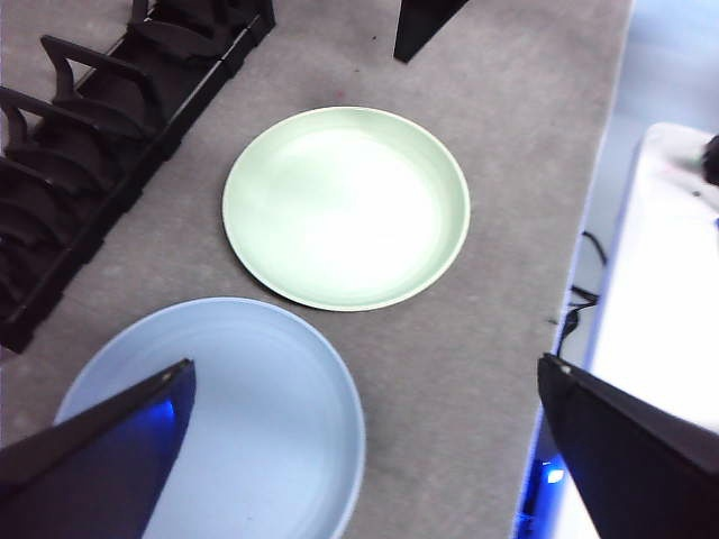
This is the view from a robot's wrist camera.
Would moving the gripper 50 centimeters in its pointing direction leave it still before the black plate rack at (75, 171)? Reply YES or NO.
NO.

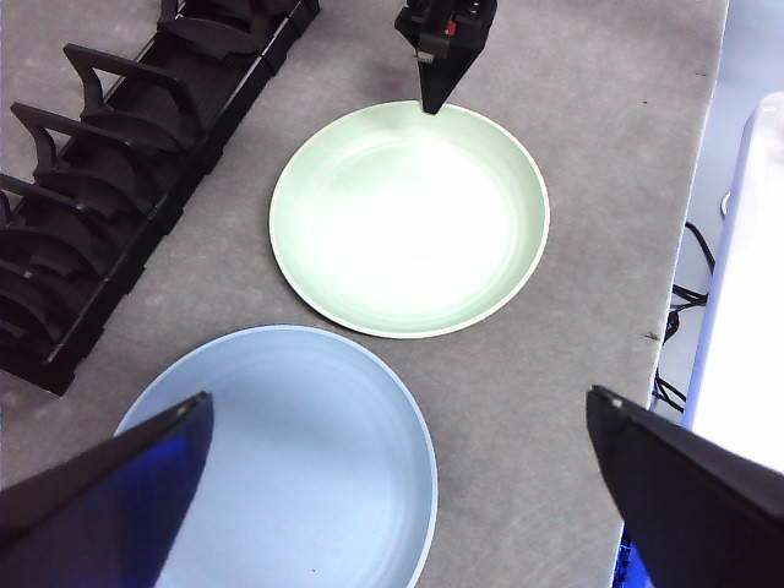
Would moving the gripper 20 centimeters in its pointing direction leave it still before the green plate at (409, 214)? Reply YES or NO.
YES.

